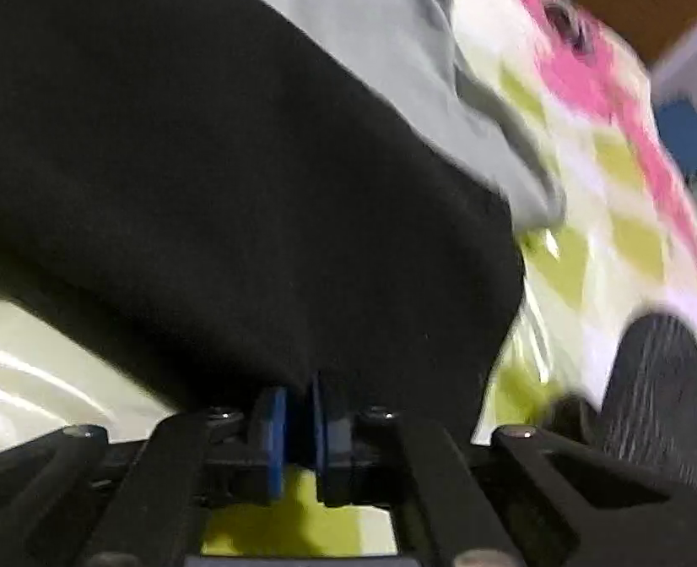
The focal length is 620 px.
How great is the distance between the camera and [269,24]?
17.2 centimetres

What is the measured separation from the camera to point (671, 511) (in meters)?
0.066

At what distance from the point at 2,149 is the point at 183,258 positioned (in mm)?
45

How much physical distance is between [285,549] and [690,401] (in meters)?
0.174

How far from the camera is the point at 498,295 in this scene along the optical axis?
0.177m

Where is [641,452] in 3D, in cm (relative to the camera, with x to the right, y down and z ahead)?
(10.1, 5.9, 19.5)

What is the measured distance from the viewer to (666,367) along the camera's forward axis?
0.713 feet

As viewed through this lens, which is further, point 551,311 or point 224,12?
point 551,311

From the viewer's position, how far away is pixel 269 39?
0.170m

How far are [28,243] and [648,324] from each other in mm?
207

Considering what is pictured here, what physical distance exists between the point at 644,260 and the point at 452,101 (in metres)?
0.204

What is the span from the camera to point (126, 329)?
12.1 centimetres

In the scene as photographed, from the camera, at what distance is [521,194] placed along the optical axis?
0.912 feet

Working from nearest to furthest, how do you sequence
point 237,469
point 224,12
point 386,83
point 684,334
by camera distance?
point 237,469
point 224,12
point 684,334
point 386,83

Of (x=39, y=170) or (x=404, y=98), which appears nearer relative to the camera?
(x=39, y=170)

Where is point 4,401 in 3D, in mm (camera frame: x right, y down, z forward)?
(-64, 23, 105)

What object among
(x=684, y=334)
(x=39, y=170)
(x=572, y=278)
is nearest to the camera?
(x=39, y=170)

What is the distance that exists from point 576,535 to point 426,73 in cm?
27.2

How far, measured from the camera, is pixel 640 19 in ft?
8.012

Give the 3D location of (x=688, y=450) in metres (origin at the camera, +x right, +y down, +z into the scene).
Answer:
(0.129, 0.065, 0.208)

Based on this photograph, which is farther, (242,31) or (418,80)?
(418,80)

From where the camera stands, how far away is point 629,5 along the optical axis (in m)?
2.410

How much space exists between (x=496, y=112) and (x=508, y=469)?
0.259 meters
